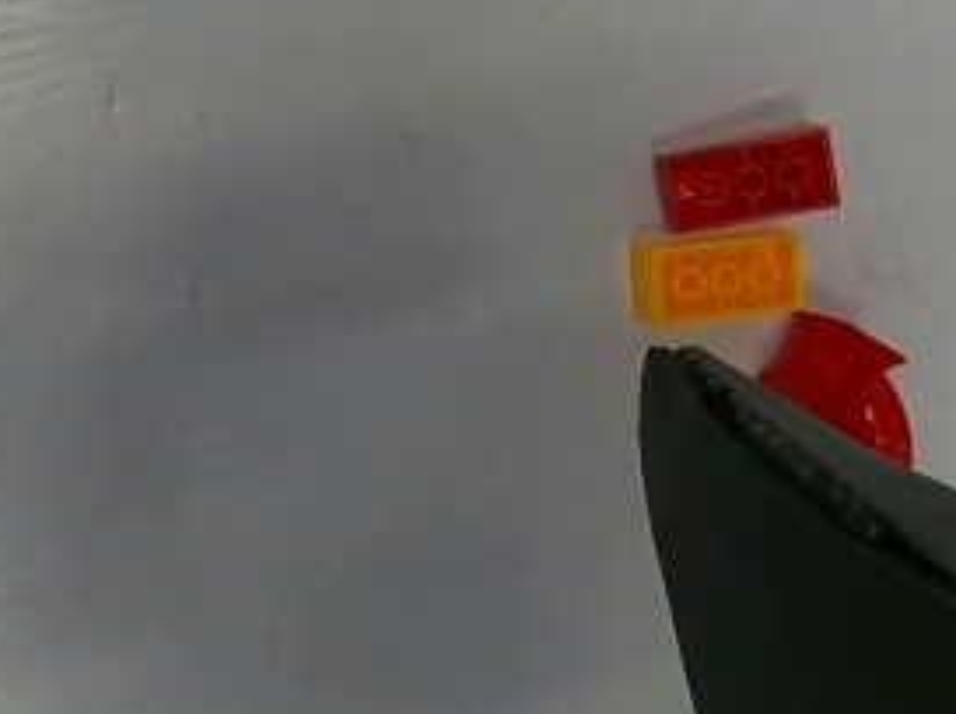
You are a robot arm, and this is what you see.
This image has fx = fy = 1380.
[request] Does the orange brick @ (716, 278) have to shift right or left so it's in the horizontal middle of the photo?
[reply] left
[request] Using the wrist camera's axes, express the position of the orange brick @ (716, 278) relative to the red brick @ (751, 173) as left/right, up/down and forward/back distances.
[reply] 0.7 cm left, 2.1 cm down, 0.1 cm forward
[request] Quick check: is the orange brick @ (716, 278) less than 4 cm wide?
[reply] yes
